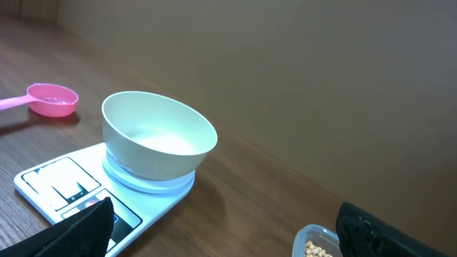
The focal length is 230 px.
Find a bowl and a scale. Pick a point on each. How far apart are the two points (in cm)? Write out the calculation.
Bowl: at (161, 136), depth ≈ 39.9 cm
Scale: at (72, 181), depth ≈ 27.9 cm
Gap across the image ≈ 9.0 cm
Depth gap = 39.9 - 27.9 = 12.0 cm
Distance = sqrt(gap across the image^2 + depth gap^2) = sqrt(9.0^2 + 12.0^2) = 15.0 cm
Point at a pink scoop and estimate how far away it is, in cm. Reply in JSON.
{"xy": [53, 99], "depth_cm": 41.3}
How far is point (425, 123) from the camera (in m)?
0.48
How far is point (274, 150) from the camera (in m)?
0.64
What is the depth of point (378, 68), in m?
0.49
